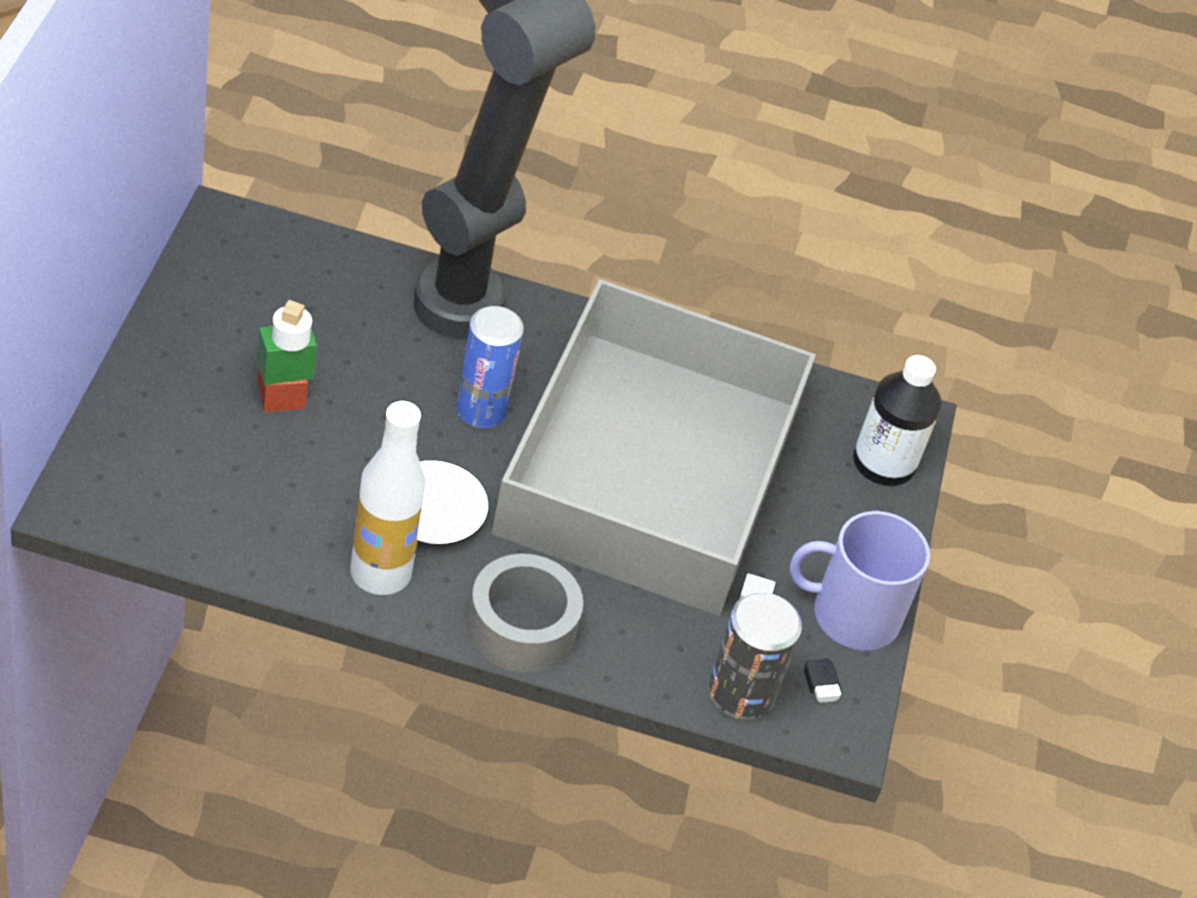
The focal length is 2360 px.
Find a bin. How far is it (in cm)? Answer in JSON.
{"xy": [653, 446], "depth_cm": 245.6}
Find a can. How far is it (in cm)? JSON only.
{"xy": [754, 656], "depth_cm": 217.1}
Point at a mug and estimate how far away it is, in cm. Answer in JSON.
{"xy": [858, 596], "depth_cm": 227.2}
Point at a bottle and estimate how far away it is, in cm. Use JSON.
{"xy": [899, 424], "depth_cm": 240.4}
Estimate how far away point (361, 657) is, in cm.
325.9
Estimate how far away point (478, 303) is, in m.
2.505
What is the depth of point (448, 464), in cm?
237.1
